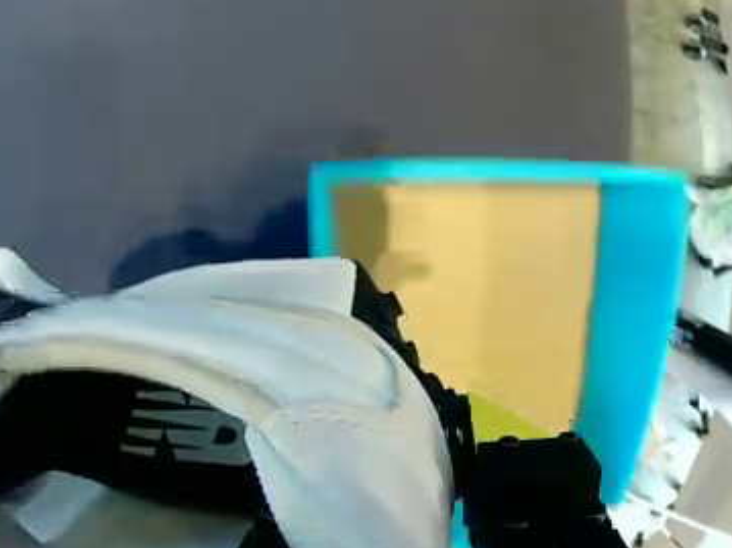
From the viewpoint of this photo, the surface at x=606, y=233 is 0.40m away.
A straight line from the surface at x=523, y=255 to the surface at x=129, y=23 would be 0.49m long.
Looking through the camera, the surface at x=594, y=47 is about 0.37m away.
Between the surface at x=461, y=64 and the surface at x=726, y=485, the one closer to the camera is the surface at x=461, y=64.
